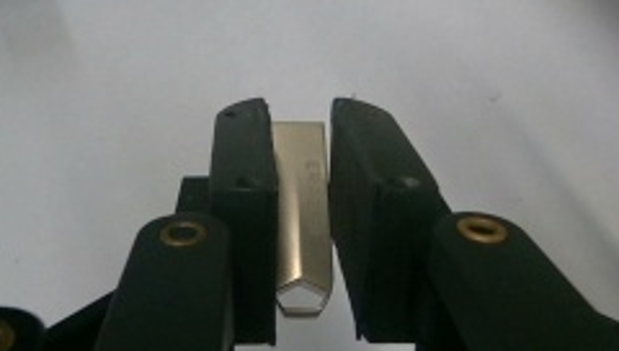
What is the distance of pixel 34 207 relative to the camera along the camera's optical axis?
8.38 inches

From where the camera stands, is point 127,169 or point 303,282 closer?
point 303,282

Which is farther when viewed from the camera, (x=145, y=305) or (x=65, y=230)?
(x=65, y=230)

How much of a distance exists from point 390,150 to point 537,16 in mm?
135

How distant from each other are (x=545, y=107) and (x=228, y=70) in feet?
0.37

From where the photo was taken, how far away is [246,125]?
10.0cm

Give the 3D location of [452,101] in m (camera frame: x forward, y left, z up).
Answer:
(0.195, -0.048, 0.025)

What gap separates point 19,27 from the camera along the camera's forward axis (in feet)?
0.80

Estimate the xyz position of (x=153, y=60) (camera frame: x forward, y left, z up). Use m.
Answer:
(0.223, 0.064, 0.047)

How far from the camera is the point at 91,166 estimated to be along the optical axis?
0.701 ft

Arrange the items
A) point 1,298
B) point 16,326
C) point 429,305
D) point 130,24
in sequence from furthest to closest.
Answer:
point 130,24 > point 1,298 > point 429,305 > point 16,326

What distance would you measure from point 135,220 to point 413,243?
0.474ft

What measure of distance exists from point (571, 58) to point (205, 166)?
0.13 m

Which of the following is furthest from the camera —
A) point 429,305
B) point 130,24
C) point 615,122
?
point 130,24

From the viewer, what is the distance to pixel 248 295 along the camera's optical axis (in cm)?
8.3

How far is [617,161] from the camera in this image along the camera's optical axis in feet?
0.59

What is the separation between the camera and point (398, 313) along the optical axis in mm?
86

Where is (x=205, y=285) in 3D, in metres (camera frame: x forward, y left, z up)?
(0.065, 0.012, -0.013)

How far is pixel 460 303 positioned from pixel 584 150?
0.442 feet

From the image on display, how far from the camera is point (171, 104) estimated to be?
0.704 ft

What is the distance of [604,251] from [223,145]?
0.13m

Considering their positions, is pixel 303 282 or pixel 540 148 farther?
pixel 540 148

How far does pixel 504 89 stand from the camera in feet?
0.63
